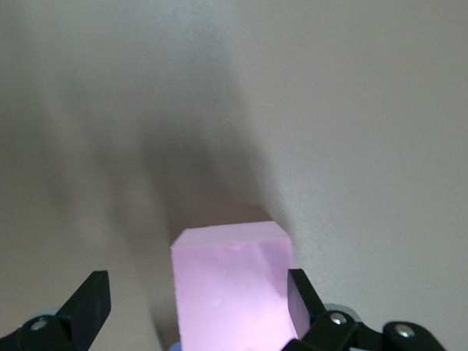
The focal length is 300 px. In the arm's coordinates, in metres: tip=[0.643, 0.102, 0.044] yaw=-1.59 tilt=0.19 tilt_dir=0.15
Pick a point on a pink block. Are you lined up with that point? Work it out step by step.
Pink block: at (233, 285)
Spot straight below the gripper: (199, 275)
Gap right in the image ≈ 0.018 m
Gap up in the image ≈ -0.002 m
Image right, in the arm's axes = (cos(yaw), sin(yaw)) = (cos(-1.59), sin(-1.59)) = (-0.019, -1.000)
Image up, in the arm's axes = (-sin(yaw), cos(yaw)) = (1.000, -0.019)
Move = gap right · image right + gap up · image up = 0.018 · (-0.019, -1.000) + (-0.002) · (1.000, -0.019) = (-0.002, -0.018) m
Goal = tip + move = (0.643, 0.102) + (-0.002, -0.018) = (0.641, 0.084) m
Distance to move = √((-0.002)² + (-0.018)²) = 0.018 m
Lined up (within 0.02 m)? 0.018 < 0.02, so yes
